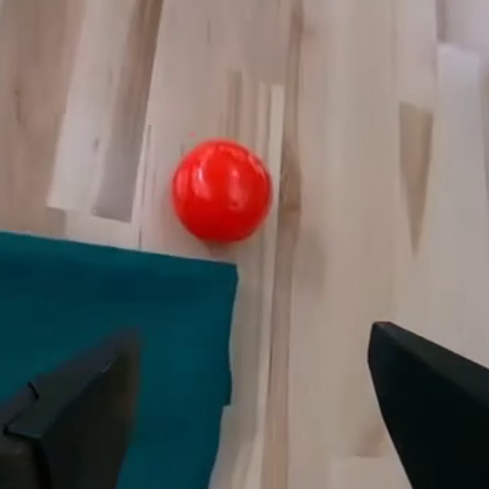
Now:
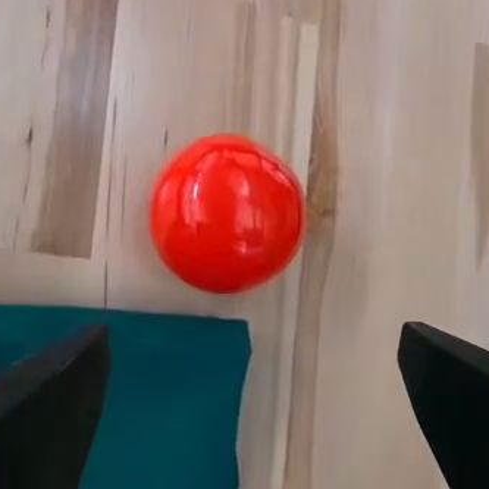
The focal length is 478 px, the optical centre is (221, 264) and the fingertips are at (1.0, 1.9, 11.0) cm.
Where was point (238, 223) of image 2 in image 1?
[229, 193]
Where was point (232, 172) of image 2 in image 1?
[226, 160]
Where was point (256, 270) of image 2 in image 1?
[240, 223]
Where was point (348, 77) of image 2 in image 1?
[306, 120]
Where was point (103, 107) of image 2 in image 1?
[141, 130]
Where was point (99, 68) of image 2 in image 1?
[140, 106]
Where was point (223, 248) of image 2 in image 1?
[219, 208]
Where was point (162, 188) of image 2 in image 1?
[178, 174]
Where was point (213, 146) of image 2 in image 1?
[213, 144]
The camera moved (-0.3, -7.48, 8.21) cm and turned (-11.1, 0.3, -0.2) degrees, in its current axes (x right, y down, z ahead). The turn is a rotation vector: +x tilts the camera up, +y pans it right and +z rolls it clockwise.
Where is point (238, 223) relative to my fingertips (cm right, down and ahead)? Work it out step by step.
Same point in image 1: (229, 193)
Lens distortion: small
Corrected for the turn = (229, 193) rotated by (11.1, -0.3, 0.2) degrees = (227, 94)
Disparity in y = 94 - 223 = -129 px
Pixels from centre = 94 - 264 = -170 px
Depth = (focal length * move down - pixels from centre * move ahead) / disparity = (478 * (-7.48) - (-170) * 8.21) / (-129) = (-3575.44 - (-1395.7)) / (-129) = -2179.74 / (-129) = 16.9 cm
Right of the camera = (x - centre x) * depth / focal length = (238 - 221) * 16.9 / 478 = 0.6 cm
Down from the camera = (y - centre y) * depth / focal length = (223 - 264) * 16.9 / 478 = -1.4 cm
Offset = (right, down, depth) - fingertips = (0.6, -1.4, 16.9) - (1.0, 1.9, 11.0) = (-0.4, -3.3, 5.9) cm
Would the fingertips close on that exact spot? no
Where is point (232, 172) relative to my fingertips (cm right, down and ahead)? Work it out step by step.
Same point in image 1: (226, 160)
Lens distortion: small
Corrected for the turn = (226, 160) rotated by (11.1, -0.3, 0.2) degrees = (224, 57)
Disparity in y = 57 - 172 = -115 px
Pixels from centre = 57 - 264 = -207 px
Depth = (focal length * move down - pixels from centre * move ahead) / disparity = (478 * (-7.48) - (-207) * 8.21) / (-115) = (-3575.44 - (-1699.47)) / (-115) = -1875.97 / (-115) = 16.3 cm
Right of the camera = (x - centre x) * depth / focal length = (232 - 221) * 16.3 / 478 = 0.4 cm
Down from the camera = (y - centre y) * depth / focal length = (172 - 264) * 16.3 / 478 = -3.1 cm
Offset = (right, down, depth) - fingertips = (0.4, -3.1, 16.3) - (1.0, 1.9, 11.0) = (-0.6, -5.0, 5.3) cm
Would the fingertips close on that exact spot? no
